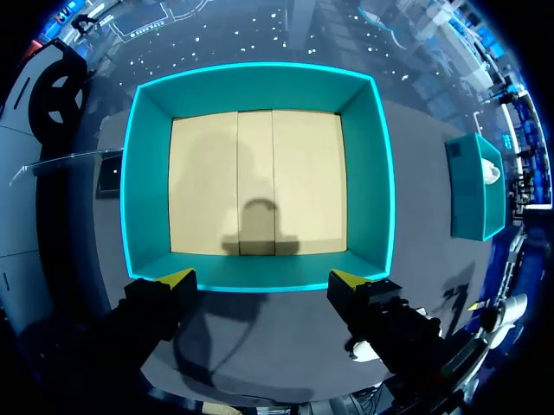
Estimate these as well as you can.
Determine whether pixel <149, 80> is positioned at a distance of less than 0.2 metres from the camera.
No
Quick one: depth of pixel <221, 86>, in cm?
~23.9 centimetres
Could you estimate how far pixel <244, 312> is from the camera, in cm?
~33.9 centimetres
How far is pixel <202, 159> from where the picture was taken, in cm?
~32.7 centimetres
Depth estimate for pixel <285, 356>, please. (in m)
~0.344 metres
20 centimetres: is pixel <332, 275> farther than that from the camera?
No
